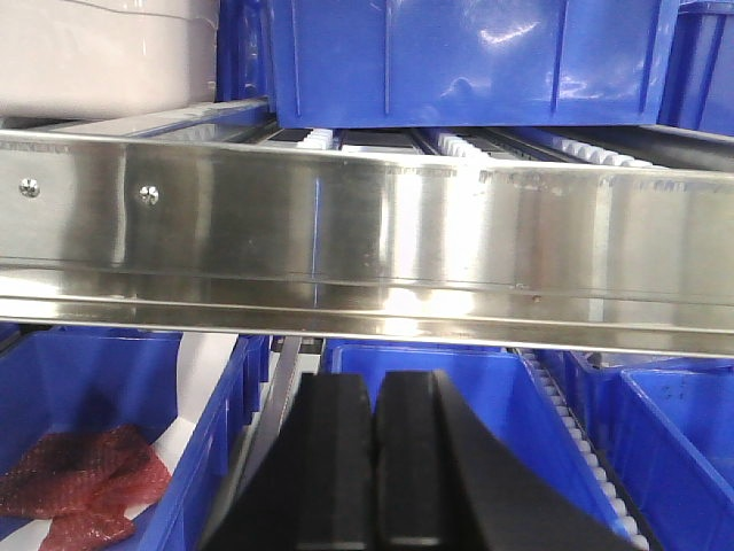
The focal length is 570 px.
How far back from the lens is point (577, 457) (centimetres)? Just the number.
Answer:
73.8
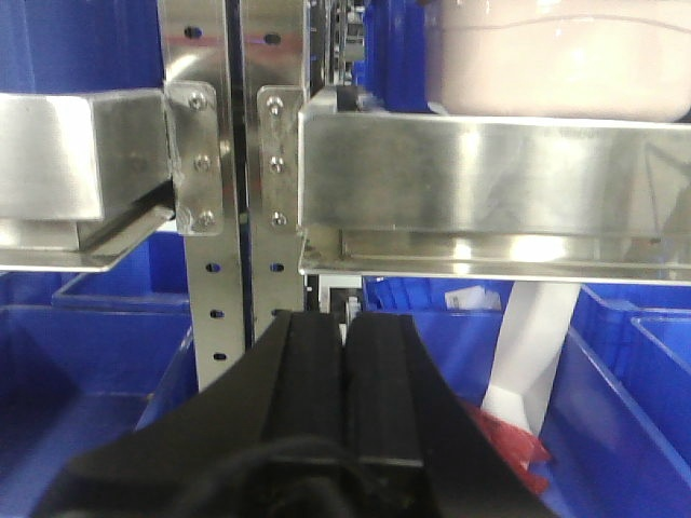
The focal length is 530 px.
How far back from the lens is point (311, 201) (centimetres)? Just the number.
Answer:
28.9
